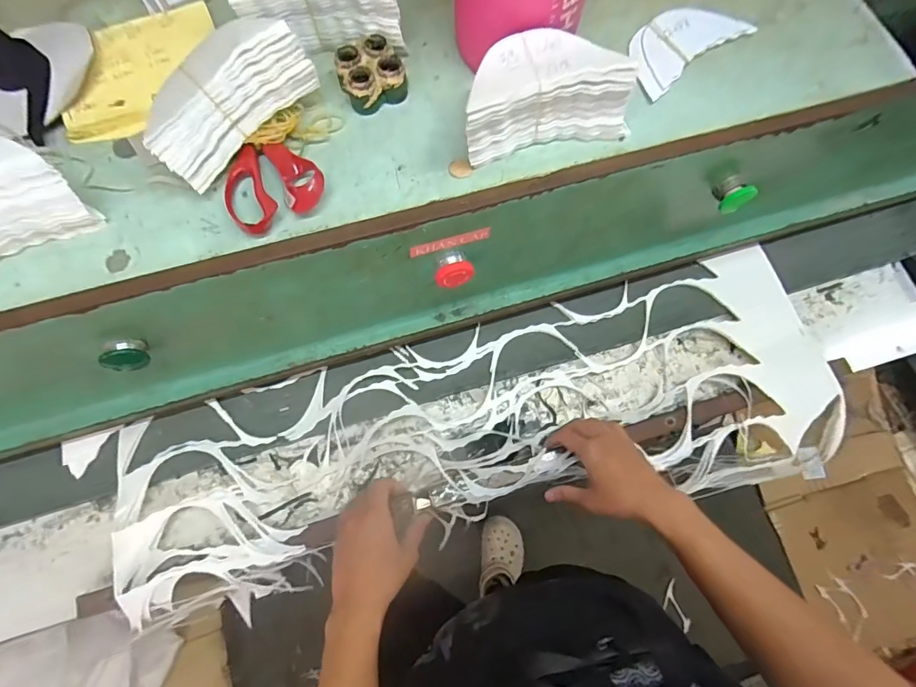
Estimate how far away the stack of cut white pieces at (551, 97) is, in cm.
40.3
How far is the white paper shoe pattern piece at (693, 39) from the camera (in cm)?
47.8
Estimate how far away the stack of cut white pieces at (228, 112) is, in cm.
38.1
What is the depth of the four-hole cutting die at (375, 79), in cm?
43.4
